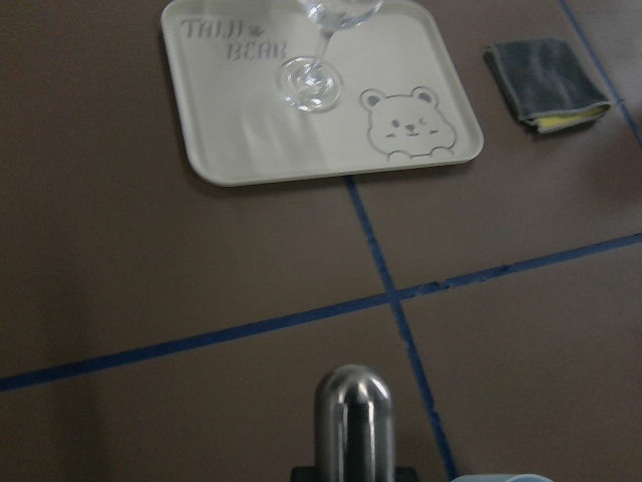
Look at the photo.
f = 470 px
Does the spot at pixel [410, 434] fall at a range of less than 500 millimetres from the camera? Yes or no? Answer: Yes
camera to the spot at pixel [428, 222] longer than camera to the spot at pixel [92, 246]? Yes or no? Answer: Yes
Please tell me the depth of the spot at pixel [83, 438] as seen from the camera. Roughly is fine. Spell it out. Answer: Three hundred thirteen millimetres
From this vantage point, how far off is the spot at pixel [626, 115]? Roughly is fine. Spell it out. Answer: Five hundred twenty-five millimetres
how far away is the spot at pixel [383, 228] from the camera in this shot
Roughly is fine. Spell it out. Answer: Four hundred one millimetres
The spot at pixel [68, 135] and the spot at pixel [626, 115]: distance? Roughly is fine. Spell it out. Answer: Five hundred sixty-nine millimetres
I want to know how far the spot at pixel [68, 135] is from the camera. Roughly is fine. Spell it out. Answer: Three hundred sixty-five millimetres
